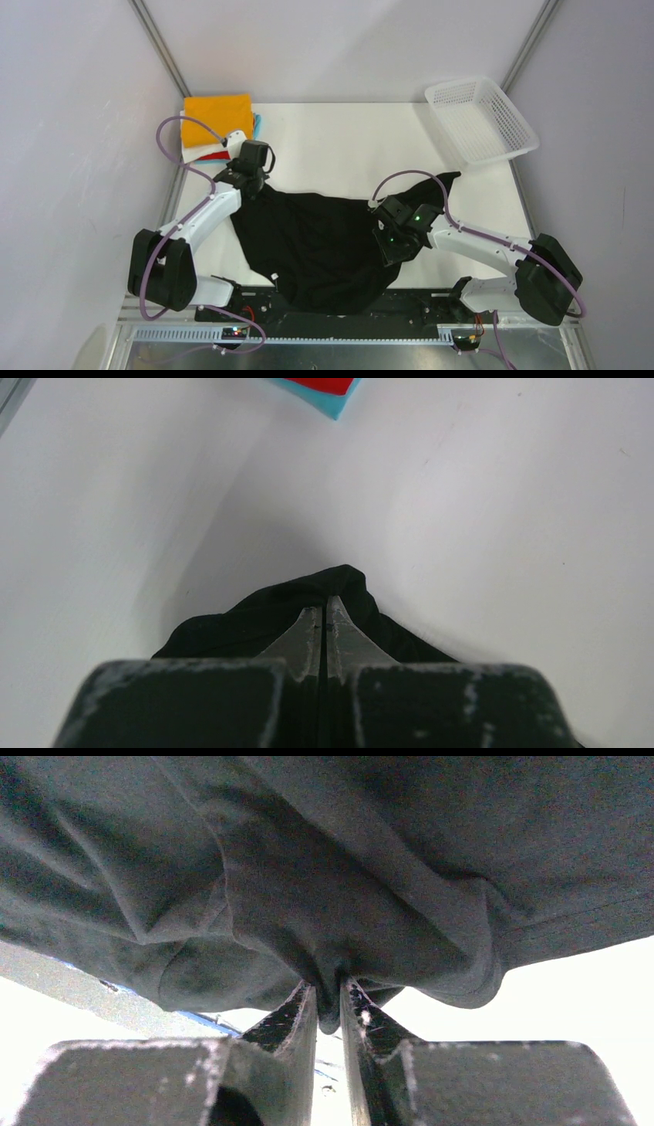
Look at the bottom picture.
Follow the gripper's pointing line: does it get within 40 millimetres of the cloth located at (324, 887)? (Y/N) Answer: Y
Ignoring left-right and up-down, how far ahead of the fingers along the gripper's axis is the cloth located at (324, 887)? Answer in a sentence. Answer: In the pointing direction, the distance still to close between the jaws and the cloth located at (324, 887) is 0.033 metres.
